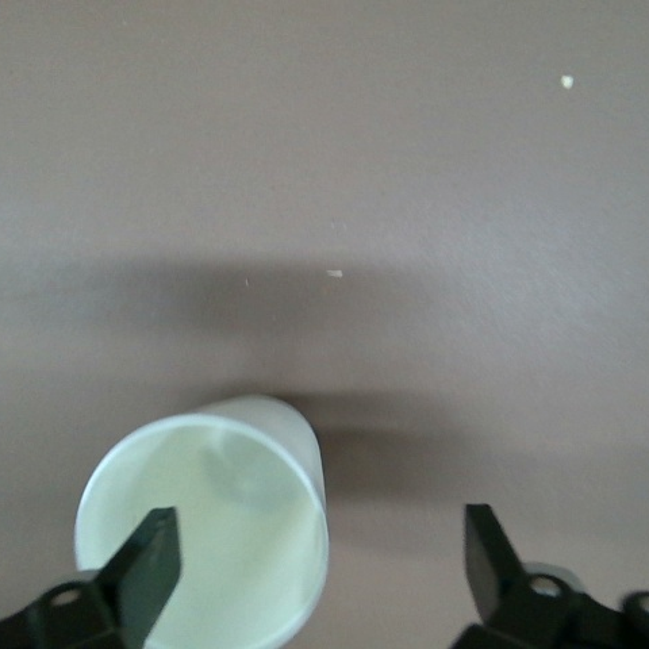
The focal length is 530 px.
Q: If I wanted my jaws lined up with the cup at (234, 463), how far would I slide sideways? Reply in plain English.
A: To line the gripper up with the cup at (234, 463), it needs to move 4.4 cm left.
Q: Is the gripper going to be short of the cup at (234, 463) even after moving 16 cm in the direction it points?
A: No.
